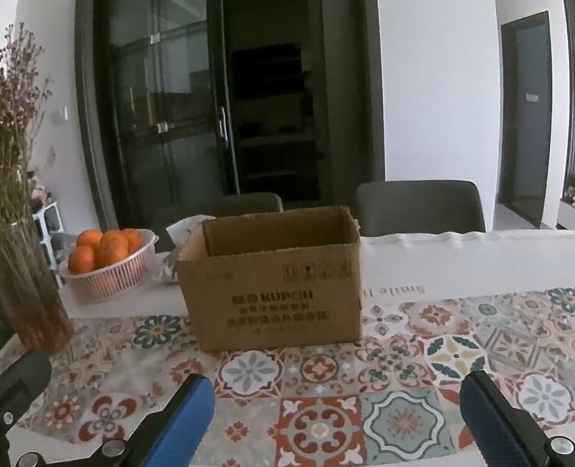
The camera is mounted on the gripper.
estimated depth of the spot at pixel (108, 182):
180.7 centimetres
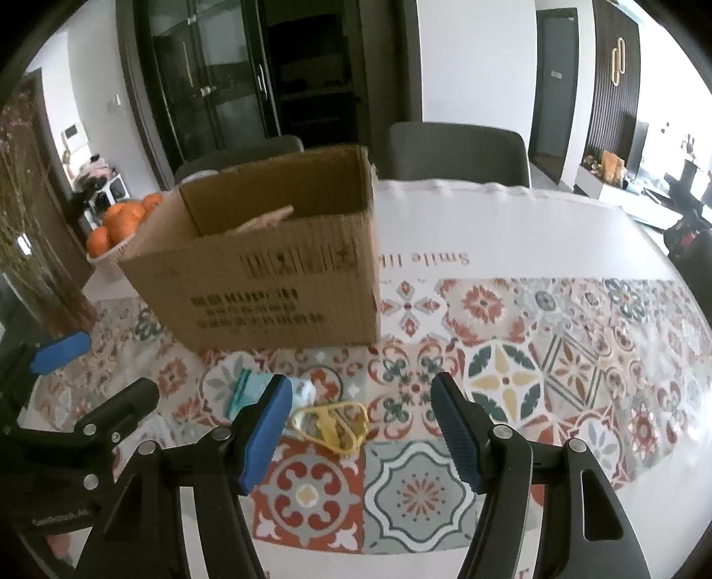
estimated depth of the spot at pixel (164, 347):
30.0 centimetres
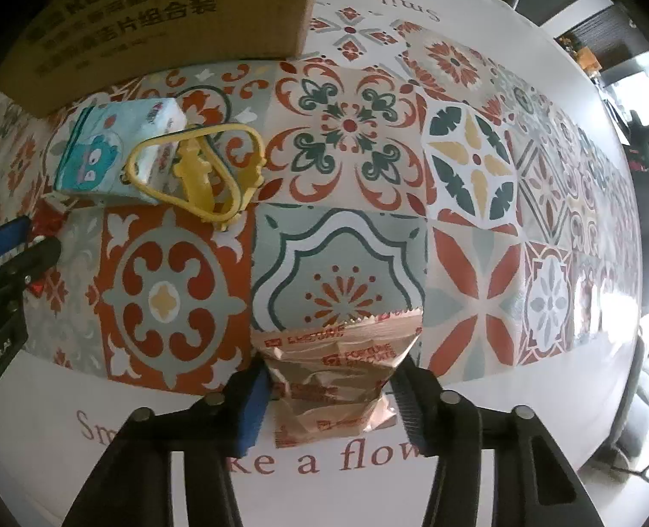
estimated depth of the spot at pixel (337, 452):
12.9 centimetres
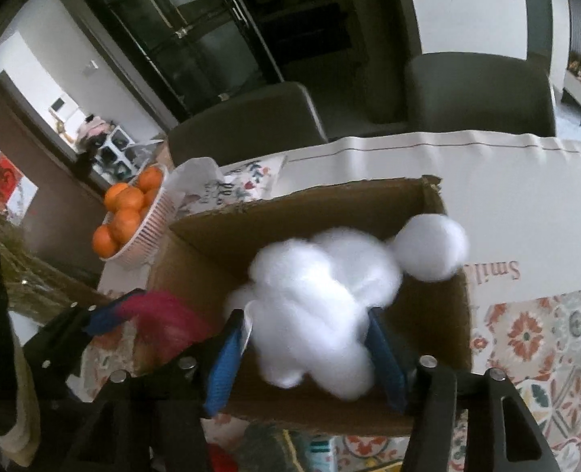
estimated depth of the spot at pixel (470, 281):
22.7 centimetres
